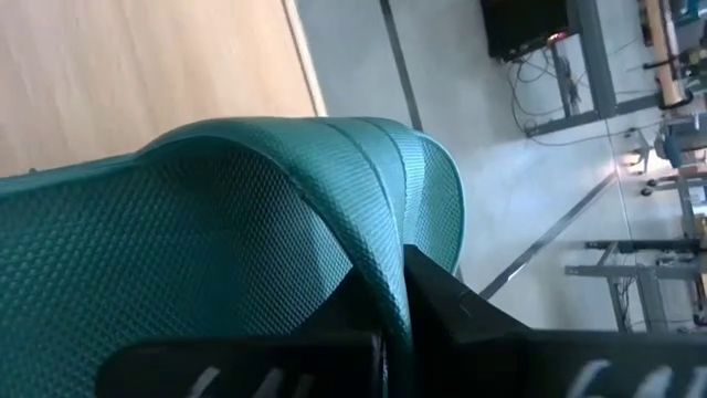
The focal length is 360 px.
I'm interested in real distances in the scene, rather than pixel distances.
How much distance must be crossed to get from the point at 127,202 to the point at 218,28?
126 mm

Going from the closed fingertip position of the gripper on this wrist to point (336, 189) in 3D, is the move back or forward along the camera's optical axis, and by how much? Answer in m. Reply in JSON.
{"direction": "back", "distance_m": 0.039}

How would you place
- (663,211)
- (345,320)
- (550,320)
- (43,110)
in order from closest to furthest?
1. (345,320)
2. (43,110)
3. (550,320)
4. (663,211)

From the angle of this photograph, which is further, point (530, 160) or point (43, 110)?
point (530, 160)

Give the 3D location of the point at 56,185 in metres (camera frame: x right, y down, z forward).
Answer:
(-0.068, -0.003, 0.079)

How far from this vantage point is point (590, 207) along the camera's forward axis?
3.495m

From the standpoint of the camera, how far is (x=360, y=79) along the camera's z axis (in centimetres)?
158.2

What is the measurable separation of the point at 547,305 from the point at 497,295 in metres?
0.769

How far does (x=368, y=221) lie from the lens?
0.238 feet

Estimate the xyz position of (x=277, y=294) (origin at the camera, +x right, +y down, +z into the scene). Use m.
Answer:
(-0.027, 0.031, 0.116)

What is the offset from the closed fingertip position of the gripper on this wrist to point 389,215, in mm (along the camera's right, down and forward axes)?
(-4, -15, -27)

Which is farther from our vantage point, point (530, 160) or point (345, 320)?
point (530, 160)

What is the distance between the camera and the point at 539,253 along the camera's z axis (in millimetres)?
2634

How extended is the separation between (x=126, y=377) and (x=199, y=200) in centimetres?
6.6

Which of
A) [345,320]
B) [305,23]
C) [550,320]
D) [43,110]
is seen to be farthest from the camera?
[550,320]

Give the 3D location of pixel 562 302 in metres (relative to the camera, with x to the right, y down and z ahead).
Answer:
(1.617, 0.823, 2.847)

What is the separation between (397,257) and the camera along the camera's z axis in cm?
7.7

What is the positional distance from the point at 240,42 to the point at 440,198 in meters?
0.131

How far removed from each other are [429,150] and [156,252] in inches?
4.06

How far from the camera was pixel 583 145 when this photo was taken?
3.535 m

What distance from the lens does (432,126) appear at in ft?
6.248

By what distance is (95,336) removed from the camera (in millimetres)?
89

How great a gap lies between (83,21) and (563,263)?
3.367 m

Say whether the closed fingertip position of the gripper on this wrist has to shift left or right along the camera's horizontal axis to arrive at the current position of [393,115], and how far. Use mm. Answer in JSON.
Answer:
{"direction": "right", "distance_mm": 148}

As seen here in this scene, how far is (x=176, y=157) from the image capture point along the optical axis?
0.088 m

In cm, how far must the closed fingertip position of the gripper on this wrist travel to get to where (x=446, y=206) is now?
5.0

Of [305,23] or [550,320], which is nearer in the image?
[305,23]
